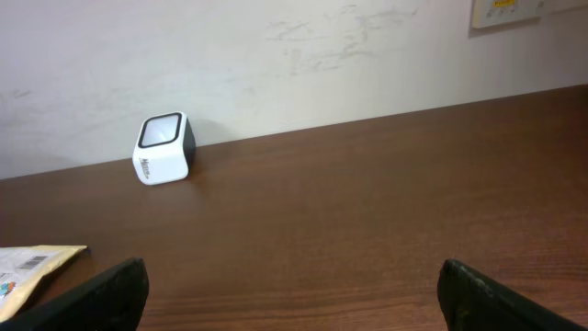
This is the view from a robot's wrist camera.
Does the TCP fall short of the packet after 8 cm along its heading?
Yes
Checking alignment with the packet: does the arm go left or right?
Left
